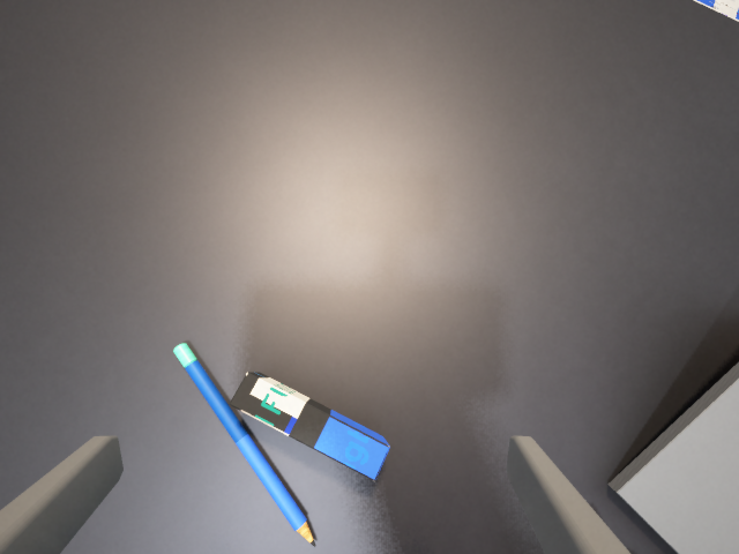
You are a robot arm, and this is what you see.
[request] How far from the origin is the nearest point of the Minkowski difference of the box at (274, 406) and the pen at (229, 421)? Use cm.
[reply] 0.8 centimetres
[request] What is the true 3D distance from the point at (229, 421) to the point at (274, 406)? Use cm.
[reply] 3.9 centimetres
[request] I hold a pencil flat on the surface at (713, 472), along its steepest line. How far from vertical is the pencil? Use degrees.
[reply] 74°
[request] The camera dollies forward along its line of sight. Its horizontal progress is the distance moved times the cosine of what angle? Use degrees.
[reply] 75°
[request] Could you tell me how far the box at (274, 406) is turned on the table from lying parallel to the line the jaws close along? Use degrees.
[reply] 26°
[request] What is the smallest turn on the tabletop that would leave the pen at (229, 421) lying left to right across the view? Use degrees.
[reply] 52°
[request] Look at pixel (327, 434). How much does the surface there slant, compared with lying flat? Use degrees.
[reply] 0°
